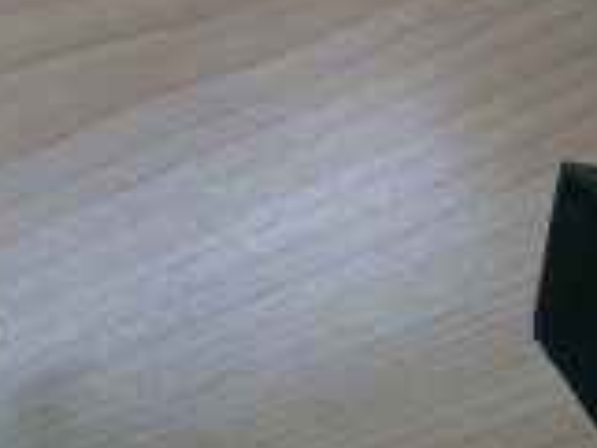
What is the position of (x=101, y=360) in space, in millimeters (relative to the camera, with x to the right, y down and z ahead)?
(-33, 23, 133)

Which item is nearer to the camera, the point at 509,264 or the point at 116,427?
the point at 116,427

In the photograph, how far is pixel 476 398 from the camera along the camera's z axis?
0.143 meters

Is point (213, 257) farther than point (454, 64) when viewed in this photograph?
No

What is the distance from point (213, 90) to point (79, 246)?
0.135 ft

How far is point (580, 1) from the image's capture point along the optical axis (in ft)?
0.596

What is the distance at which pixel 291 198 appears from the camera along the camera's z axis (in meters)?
0.151

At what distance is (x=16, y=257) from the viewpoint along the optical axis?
0.137 meters

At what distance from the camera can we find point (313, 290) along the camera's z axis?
14.5cm

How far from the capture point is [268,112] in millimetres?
157

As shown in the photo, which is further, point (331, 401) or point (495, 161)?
point (495, 161)

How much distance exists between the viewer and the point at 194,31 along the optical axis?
0.161 metres

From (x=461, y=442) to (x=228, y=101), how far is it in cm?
7.5

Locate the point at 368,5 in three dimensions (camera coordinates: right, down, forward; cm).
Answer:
(1.4, -4.6, 17.2)

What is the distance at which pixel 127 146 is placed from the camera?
0.149 metres

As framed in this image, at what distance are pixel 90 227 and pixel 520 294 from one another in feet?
0.260

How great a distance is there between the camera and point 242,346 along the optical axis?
13.9 centimetres

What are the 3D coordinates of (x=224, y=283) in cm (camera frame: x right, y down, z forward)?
(-1.4, 1.1, 14.2)

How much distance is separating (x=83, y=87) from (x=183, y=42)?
2.2 cm

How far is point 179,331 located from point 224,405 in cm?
1.5

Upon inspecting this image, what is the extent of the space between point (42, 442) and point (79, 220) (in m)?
0.039
